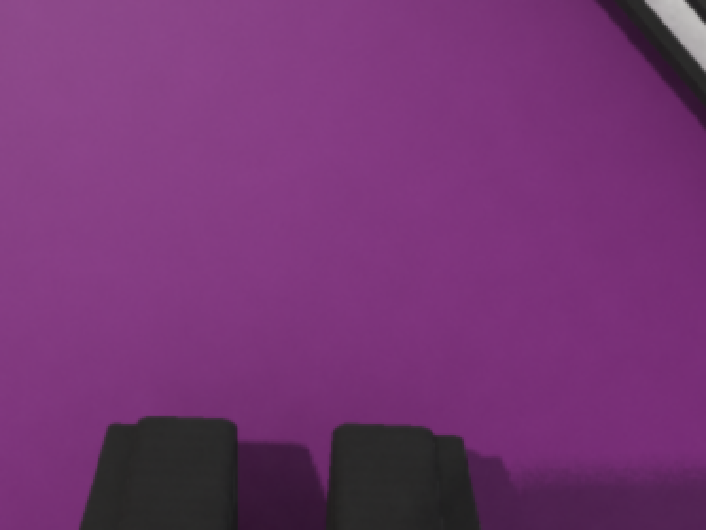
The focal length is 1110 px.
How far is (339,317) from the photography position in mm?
105

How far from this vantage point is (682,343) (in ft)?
0.347

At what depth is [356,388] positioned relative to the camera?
0.105 m

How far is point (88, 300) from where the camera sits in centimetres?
10.4

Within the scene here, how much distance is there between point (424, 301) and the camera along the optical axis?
10.5 centimetres

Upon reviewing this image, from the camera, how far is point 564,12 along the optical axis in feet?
0.340

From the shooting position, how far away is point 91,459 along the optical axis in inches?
4.14

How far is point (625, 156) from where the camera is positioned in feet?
0.343

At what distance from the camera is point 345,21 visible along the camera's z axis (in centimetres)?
10.3
